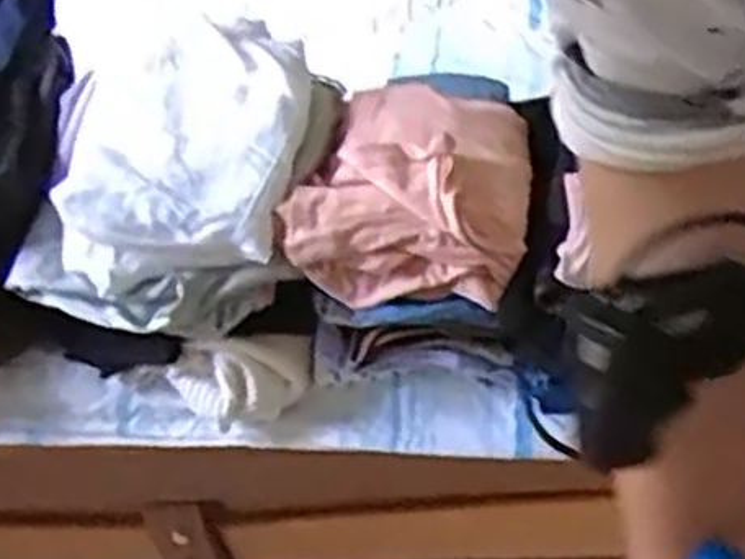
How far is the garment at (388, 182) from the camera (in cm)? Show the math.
Edges: (279, 206), (530, 204)
Physical size ≈ 23.0 cm
Size in the image = √((530 - 279)² + (206 - 204)²) = 251 px
Focal length ≈ 1070 px
Distance = focal length · physical size / size in the image = 1070 · 23.0 / 251 = 98.0 cm
